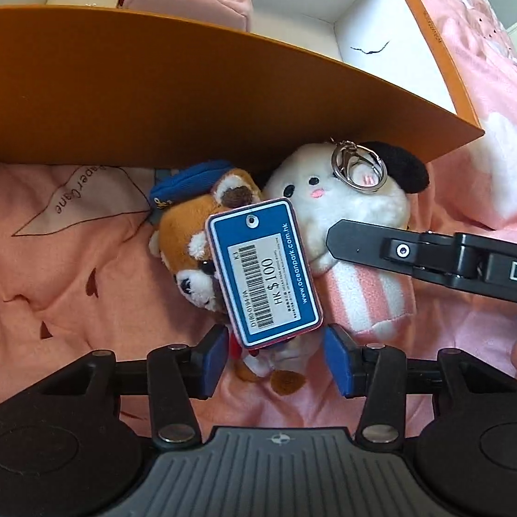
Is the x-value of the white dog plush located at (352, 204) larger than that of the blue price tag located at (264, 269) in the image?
yes
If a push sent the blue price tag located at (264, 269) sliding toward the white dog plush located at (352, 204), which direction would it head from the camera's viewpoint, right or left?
right
